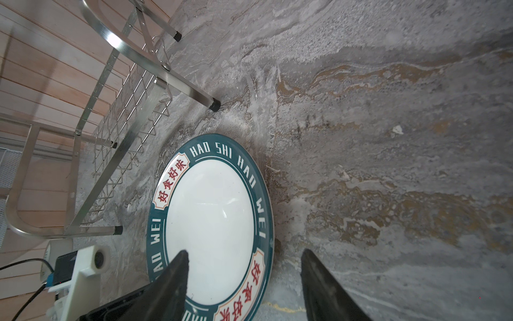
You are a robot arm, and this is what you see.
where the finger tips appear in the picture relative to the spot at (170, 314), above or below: above
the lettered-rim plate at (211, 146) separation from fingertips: 14.4 centimetres
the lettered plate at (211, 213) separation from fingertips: 12.3 centimetres
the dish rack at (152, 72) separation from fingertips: 18.9 centimetres
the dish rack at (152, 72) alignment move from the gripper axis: 9.3 centimetres to the left, then 7.7 centimetres up
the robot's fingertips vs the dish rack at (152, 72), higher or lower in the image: lower
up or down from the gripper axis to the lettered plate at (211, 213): down
